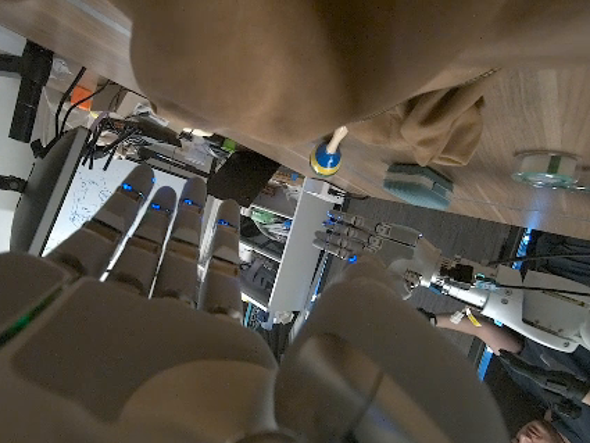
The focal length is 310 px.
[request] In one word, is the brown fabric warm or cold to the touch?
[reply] Unknown
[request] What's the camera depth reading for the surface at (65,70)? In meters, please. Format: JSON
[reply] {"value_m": 0.700}
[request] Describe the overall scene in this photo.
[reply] A pale robotic hand with small blue lights fills the lower part of a tilted view of a cluttered workspace. Brown fabric and a few small objects lie on a wooden table at the top, and a second robotic hand and arm reach in from the right. A monitor, cables and shelving are at the left and in the background, and part of a person shows in the lower right corner.
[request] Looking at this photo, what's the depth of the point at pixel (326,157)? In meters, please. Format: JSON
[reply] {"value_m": 0.545}
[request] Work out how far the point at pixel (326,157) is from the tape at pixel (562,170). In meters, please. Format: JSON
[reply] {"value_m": 0.279}
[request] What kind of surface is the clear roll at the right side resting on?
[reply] A wood-grain tabletop
